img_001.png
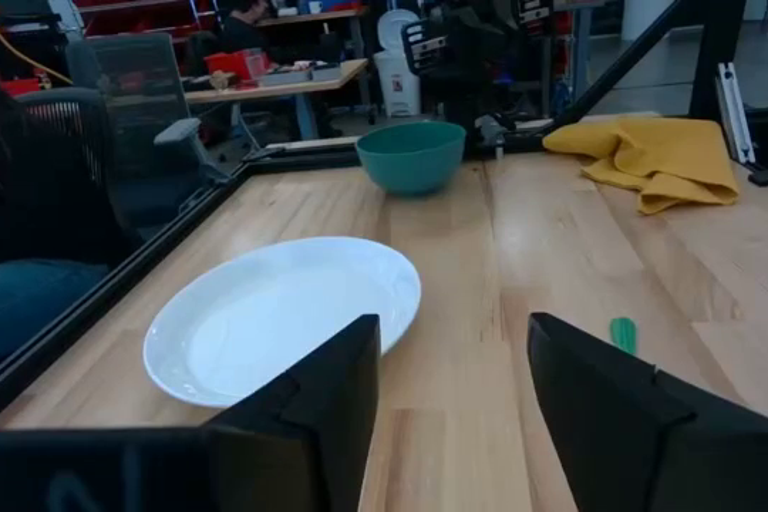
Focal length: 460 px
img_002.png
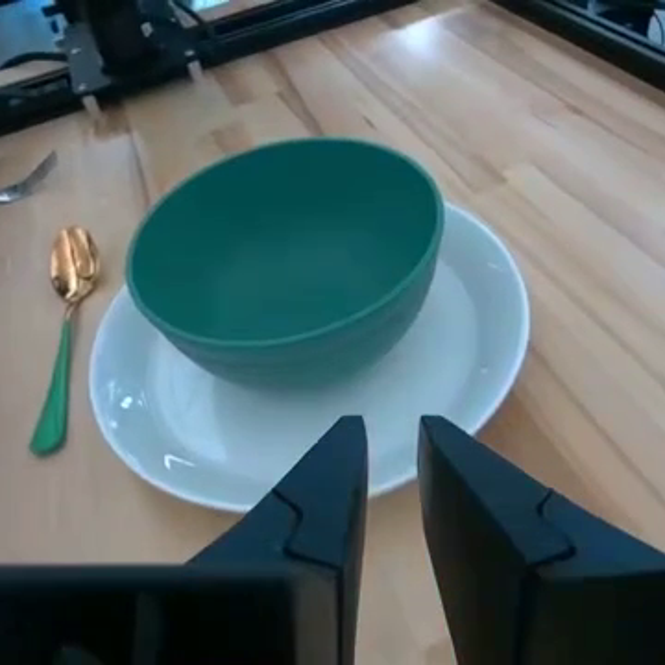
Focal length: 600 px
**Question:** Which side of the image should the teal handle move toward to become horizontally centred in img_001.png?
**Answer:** Left.

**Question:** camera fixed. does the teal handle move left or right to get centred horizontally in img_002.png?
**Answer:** Right.

